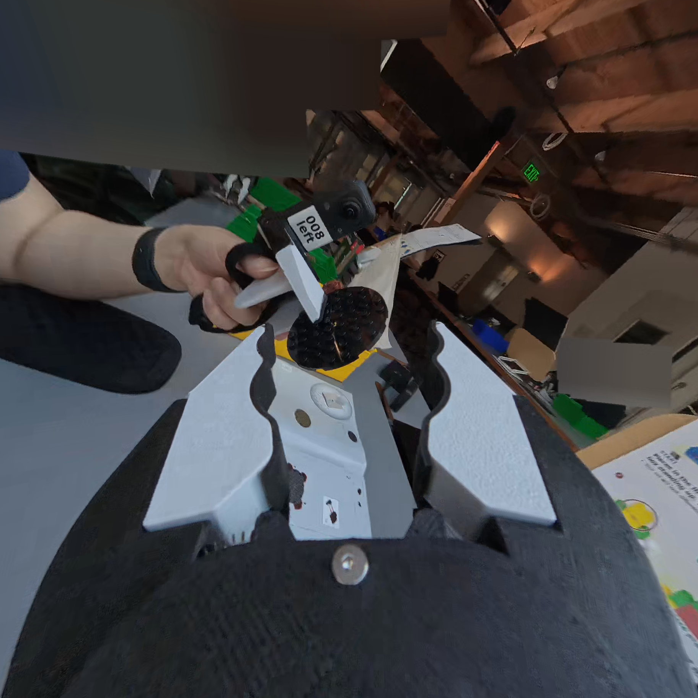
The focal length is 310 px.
Relative to the camera, pixel (484, 143) sits at a depth of 4733 mm.
When pixel (320, 467) and the plate near (337, 332) are compared by distance to the camera, the closer is the plate near (337, 332).
Out of pixel (482, 353) and pixel (105, 475), the one further from the camera is pixel (482, 353).
In the comparison between the poster near (671, 519) and pixel (131, 215), the closer to the camera is the poster near (671, 519).
Between pixel (549, 123) and pixel (691, 5), the object deeper in the scene is pixel (549, 123).
The actual distance between pixel (131, 215) and the poster near (671, 519) is close to 1286 mm.
